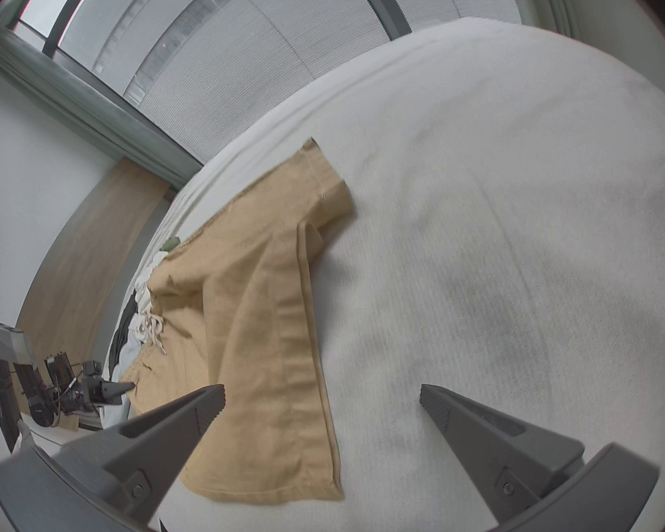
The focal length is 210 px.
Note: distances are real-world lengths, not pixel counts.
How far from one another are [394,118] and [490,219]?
203mm

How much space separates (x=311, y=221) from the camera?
0.550ft

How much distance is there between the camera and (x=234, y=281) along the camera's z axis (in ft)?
0.57

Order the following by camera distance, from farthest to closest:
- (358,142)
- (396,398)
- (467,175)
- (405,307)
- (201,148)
(201,148) > (358,142) > (467,175) > (405,307) > (396,398)

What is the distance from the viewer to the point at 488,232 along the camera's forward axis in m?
0.11

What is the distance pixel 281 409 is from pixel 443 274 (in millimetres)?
128

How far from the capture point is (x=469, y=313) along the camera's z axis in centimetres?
9.8

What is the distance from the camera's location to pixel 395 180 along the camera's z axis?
177 mm

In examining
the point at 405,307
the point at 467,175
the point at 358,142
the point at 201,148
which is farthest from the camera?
the point at 201,148

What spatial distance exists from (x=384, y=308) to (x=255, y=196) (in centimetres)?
29.1

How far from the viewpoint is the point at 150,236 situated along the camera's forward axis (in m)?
0.98

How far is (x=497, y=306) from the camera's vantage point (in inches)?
3.61

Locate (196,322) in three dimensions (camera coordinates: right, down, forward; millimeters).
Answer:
(-172, 70, 227)

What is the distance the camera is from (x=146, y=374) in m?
0.27

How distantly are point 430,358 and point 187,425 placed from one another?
0.11m

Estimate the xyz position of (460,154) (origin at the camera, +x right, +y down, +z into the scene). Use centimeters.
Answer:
(11.1, -9.7, 15.4)

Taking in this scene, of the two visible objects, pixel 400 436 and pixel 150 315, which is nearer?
pixel 400 436

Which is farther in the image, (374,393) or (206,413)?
(374,393)

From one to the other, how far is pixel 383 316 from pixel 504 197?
0.12m

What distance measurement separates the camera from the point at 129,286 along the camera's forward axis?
2.332 feet

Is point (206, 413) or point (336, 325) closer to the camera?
point (206, 413)

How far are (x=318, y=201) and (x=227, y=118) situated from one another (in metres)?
1.30

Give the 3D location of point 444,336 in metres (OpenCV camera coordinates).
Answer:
(0.060, 0.036, 0.099)
